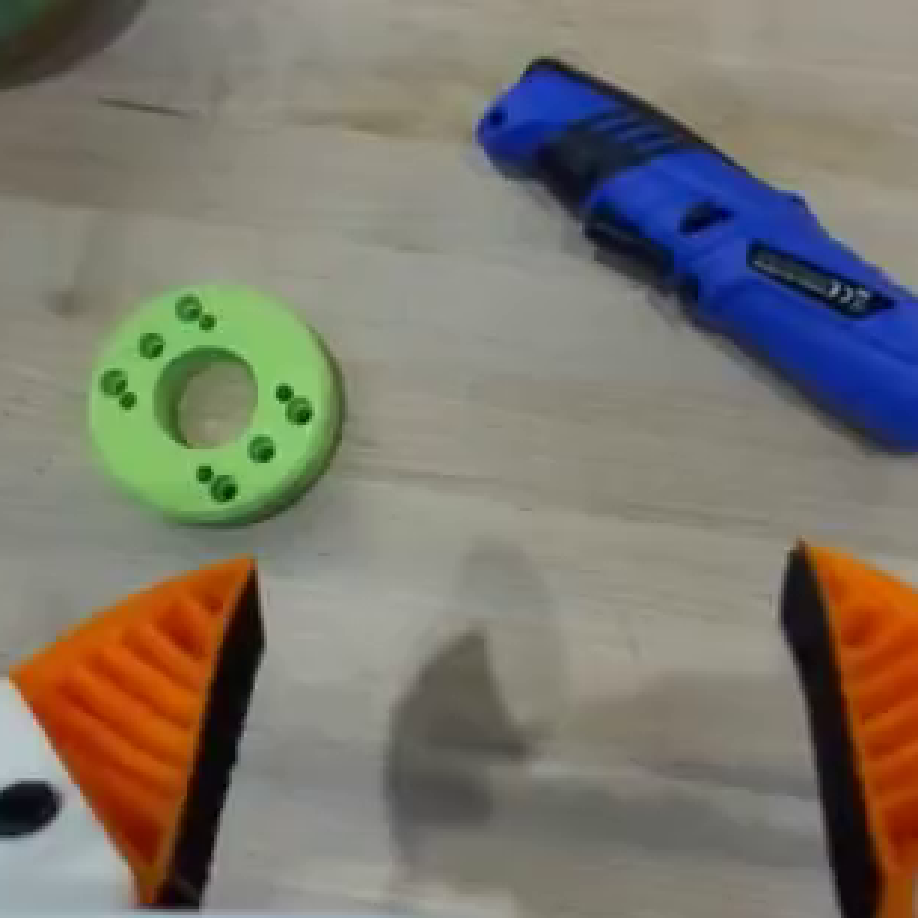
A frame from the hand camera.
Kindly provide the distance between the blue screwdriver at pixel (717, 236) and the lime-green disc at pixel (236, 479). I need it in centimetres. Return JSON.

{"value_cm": 18.8}

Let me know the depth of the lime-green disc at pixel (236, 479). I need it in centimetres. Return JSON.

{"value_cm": 38.4}

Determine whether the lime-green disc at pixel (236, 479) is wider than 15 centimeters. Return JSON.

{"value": false}

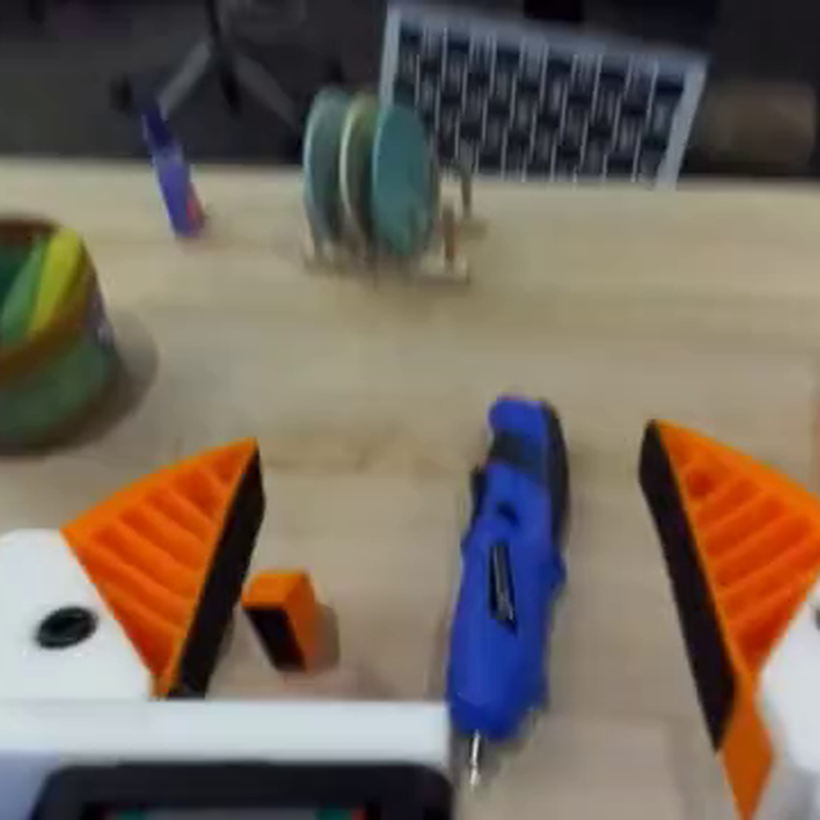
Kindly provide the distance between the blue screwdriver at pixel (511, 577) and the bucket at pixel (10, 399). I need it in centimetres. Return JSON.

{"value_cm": 30.2}

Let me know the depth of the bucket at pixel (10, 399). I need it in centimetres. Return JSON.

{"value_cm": 47.9}

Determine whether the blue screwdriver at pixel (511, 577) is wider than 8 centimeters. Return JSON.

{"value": false}

